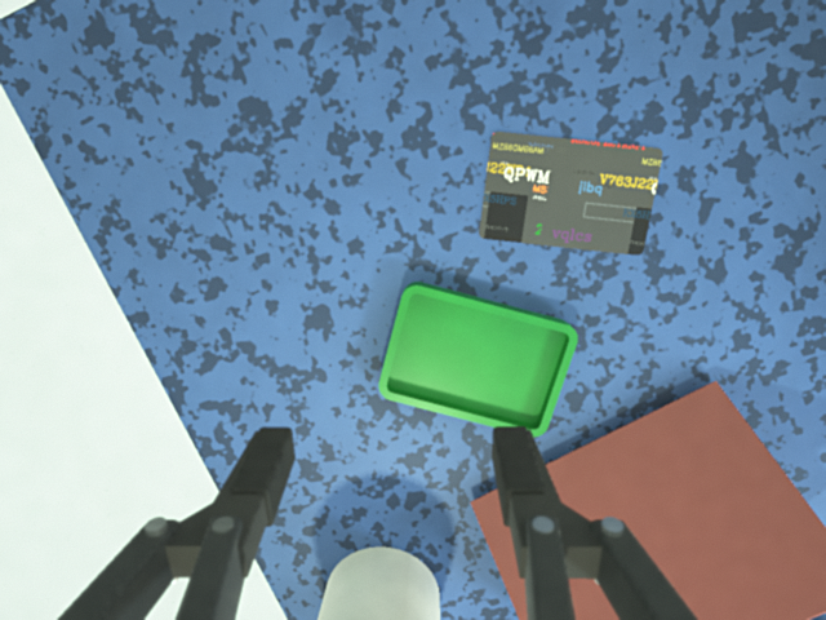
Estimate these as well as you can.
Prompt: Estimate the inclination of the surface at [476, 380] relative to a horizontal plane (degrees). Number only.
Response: 0

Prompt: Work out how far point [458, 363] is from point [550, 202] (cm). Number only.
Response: 10

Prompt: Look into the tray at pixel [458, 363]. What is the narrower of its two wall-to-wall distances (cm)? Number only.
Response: 6

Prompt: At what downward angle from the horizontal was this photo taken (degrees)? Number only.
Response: 77

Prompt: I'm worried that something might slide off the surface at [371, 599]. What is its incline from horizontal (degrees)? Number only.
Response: 90

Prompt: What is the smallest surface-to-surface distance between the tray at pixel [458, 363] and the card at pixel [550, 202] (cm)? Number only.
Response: 3

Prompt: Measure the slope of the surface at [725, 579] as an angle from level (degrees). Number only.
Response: 42

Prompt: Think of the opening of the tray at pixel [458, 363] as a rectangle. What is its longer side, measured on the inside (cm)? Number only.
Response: 9

